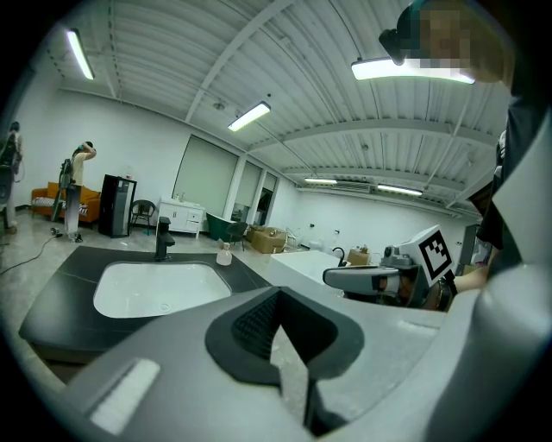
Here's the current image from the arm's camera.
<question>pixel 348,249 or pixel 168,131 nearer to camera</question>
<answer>Pixel 168,131</answer>
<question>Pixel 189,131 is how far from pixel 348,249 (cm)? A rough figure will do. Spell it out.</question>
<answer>Five hundred eighty-two centimetres</answer>
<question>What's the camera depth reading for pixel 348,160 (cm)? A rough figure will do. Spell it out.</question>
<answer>Two hundred eighty-four centimetres</answer>
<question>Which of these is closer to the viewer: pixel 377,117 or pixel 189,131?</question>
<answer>Pixel 377,117</answer>
